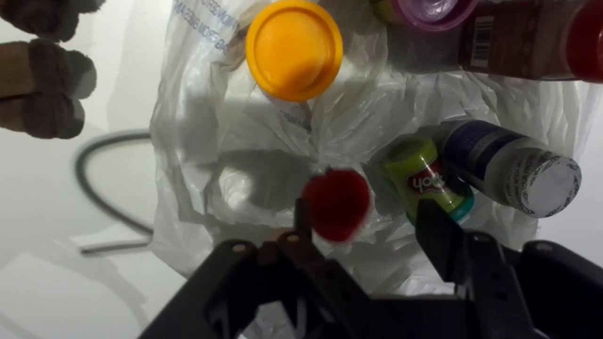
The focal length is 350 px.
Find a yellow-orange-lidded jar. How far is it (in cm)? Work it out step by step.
Position in the image: (294, 48)
Endpoints: (246, 50), (342, 50)
Size in pixels = 342 - 246 = 96 px
Real size ≈ 5.0 cm
Depth = focal length * real size / size in pixels = 350 * 5.0 / 96 = 18.2 cm
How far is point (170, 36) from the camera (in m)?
0.169
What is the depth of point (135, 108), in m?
0.229
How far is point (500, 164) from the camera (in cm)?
21.4
